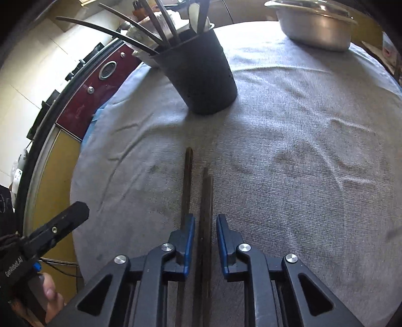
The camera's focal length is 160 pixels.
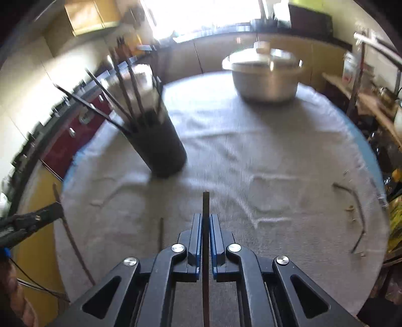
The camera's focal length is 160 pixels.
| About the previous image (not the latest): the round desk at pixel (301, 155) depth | 12.4 cm |
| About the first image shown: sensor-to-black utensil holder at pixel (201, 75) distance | 13.5 cm |
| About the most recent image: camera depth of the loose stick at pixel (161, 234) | 20.9 cm |
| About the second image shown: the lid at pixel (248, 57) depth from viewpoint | 26.9 cm |
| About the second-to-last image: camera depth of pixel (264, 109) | 15.9 cm |
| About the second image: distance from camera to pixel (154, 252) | 19.4 cm |
